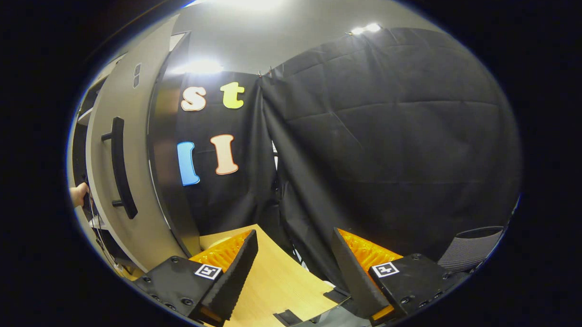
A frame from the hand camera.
distance from camera to the spot at pixel (330, 131)?
About 0.667 m from the camera.
I'm checking: the spot at pixel (345, 133) further than 0.3 m from the camera?
yep
Give me the range from the camera to the spot at pixel (171, 167).
I'd say 0.386 m.
What's the depth to the spot at pixel (335, 159)?
Maybe 0.677 m.
In three-dimensional space, how far apart are the spot at pixel (295, 132) and the spot at pixel (171, 167)?
I get 0.656 m.
Compute the norm of the vector from the spot at pixel (337, 145) to the spot at pixel (219, 184).
It comes to 0.769 m.
